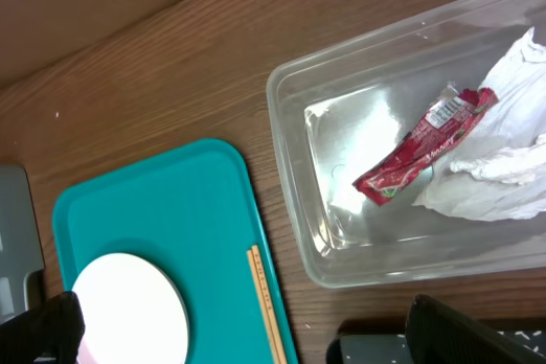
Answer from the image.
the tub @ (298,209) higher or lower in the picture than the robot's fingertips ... higher
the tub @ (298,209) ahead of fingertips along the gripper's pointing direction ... 0.174 metres
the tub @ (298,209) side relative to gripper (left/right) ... right
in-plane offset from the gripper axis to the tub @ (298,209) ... right: 0.045 metres, down: 0.061 metres
